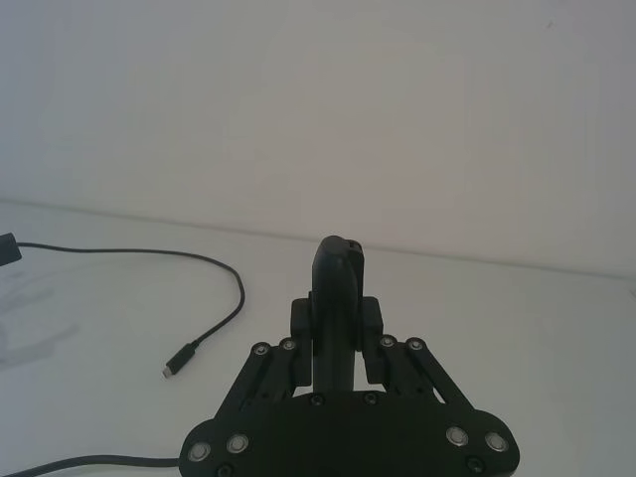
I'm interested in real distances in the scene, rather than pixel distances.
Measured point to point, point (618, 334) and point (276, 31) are 496mm apart.
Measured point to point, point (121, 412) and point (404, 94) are 436mm apart.
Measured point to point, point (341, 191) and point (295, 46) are 195mm apart.
